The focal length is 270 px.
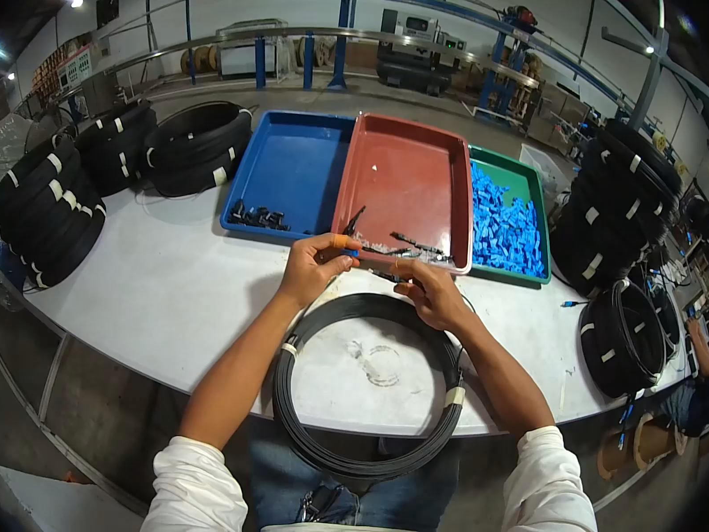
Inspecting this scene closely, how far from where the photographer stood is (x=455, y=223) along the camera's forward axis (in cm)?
53.4

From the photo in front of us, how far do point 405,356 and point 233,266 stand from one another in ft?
1.09

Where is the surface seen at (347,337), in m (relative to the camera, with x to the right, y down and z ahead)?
(-0.011, 0.109, 0.409)

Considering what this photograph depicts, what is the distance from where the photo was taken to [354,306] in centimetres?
40.4

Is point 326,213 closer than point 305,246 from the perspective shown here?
No

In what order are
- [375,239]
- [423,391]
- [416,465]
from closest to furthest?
[416,465] < [423,391] < [375,239]

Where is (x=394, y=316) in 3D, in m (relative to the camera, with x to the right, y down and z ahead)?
(0.064, 0.080, 0.426)

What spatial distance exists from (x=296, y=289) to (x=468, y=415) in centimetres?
31.4

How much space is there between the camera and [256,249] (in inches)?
19.51

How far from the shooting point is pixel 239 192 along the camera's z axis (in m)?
0.52

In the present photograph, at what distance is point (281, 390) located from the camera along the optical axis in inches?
11.96

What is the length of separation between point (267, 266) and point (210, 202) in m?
0.24

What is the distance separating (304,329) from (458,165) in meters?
0.48

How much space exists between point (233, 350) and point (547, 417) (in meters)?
0.45

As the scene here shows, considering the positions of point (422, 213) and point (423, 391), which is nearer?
point (423, 391)

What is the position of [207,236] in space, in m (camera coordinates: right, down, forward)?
(-0.297, -0.061, 0.493)

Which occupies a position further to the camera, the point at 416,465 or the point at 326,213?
the point at 326,213

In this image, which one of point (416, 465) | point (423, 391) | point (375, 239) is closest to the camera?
point (416, 465)

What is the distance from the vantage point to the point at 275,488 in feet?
1.16

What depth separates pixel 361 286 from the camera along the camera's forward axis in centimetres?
47.4

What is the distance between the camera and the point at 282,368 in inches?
12.73

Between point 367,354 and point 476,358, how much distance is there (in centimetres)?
16.3

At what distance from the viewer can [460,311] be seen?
0.35 meters
